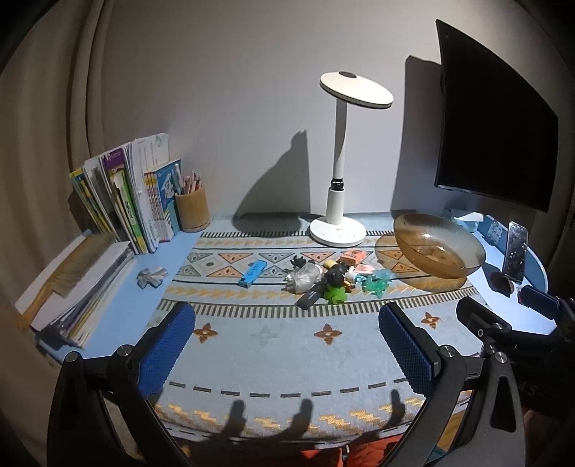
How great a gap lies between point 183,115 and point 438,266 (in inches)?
29.58

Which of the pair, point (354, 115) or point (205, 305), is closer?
point (205, 305)

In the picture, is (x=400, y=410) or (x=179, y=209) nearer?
(x=400, y=410)

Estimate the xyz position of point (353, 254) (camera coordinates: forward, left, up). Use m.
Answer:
(0.471, -0.151, -0.031)

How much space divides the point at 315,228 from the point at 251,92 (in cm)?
41.9

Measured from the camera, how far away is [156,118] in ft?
1.700

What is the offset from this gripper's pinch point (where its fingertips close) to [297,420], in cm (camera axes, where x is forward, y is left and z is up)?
(7.4, -1.5, -18.7)

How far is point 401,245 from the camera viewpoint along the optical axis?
43.6 cm

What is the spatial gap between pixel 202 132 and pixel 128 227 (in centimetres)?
33.4

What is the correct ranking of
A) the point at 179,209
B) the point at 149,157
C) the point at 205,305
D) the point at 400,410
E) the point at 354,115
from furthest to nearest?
1. the point at 179,209
2. the point at 354,115
3. the point at 149,157
4. the point at 205,305
5. the point at 400,410

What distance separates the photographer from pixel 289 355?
293mm

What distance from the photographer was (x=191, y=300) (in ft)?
1.269

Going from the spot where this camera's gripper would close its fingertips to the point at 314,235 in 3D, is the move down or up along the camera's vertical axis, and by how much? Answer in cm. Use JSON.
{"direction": "up", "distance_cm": 4.6}

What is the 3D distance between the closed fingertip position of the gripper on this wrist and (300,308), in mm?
261

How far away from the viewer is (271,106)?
52.0cm

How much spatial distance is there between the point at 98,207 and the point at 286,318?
0.558 m

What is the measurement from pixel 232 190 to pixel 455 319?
665mm

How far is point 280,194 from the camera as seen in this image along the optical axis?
0.653m

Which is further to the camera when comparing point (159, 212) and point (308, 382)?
point (159, 212)

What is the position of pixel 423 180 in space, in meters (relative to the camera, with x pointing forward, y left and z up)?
(0.610, -0.460, 0.197)

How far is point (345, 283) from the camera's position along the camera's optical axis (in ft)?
1.282

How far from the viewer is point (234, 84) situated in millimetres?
486

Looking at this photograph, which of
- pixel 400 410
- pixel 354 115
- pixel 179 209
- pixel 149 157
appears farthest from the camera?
pixel 179 209

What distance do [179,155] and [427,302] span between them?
74.8 centimetres

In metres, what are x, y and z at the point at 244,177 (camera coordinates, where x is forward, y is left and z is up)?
(0.628, 0.119, 0.184)

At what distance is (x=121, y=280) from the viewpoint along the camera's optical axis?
16.11 inches

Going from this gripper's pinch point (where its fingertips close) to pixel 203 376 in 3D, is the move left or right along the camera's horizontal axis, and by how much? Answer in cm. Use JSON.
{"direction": "left", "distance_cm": 11.4}
